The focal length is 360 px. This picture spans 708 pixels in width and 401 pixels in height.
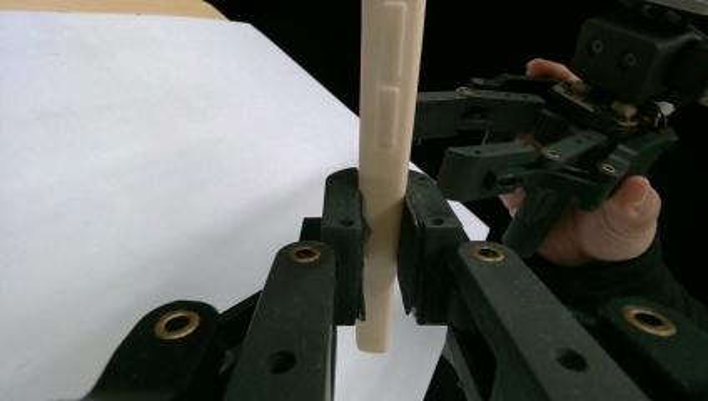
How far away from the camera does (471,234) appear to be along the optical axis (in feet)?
1.59

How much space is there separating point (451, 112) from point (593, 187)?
0.251ft

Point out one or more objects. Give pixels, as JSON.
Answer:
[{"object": "case", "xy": [384, 126]}]

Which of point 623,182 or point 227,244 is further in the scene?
point 227,244

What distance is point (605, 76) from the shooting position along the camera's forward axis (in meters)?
0.18

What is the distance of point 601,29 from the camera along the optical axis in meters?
0.17

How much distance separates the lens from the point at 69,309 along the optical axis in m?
0.20

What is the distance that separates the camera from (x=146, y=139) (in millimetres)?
313

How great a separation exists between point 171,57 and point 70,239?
0.26m

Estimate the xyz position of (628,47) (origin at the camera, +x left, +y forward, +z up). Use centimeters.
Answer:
(-12.8, 16.7, 7.1)

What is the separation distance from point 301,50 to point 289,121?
1.778ft

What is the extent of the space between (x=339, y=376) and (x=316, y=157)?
24.5 centimetres

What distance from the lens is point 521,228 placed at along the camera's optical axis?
0.23 m

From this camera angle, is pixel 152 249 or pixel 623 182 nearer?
pixel 623 182

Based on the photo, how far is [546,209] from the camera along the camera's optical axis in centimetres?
20.7

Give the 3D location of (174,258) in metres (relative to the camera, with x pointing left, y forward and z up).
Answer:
(0.127, 0.255, -0.040)

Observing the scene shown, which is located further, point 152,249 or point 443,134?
point 152,249

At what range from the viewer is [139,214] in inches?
10.38
